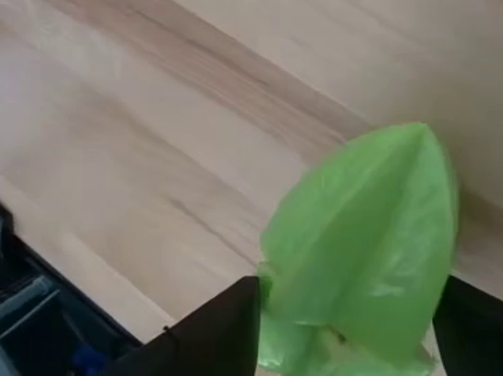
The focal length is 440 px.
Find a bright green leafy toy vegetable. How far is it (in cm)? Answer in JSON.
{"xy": [358, 240], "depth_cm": 9.0}
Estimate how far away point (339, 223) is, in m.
0.089
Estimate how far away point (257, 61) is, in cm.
12.2
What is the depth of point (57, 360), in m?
0.254
